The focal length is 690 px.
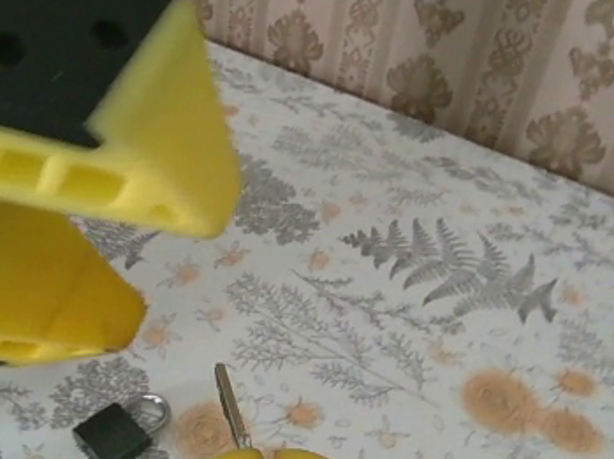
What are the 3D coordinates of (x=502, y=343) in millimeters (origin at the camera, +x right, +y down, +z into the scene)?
(126, 74, 455)

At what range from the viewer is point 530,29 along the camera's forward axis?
0.589 meters

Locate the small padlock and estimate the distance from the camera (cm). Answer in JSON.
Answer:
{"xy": [118, 433], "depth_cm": 35.3}

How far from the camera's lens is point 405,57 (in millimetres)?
660

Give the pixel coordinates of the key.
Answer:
[233,408]

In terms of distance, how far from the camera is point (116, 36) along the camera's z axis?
10.6 centimetres

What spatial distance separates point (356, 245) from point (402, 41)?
0.791ft

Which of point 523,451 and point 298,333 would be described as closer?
point 523,451

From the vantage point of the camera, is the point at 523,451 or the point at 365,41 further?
the point at 365,41

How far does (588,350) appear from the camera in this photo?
460mm

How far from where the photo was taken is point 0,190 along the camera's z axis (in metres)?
0.105

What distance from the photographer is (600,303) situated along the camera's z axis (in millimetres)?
499

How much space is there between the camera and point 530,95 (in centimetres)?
61.7

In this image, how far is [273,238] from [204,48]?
1.290 ft

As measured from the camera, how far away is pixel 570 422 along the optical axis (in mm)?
414

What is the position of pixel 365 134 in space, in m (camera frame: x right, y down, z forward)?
(0.052, -0.087, 0.636)

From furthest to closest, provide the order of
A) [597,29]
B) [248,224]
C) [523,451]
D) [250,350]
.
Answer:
1. [597,29]
2. [248,224]
3. [250,350]
4. [523,451]

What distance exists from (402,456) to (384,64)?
410mm

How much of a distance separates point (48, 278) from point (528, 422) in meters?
0.324
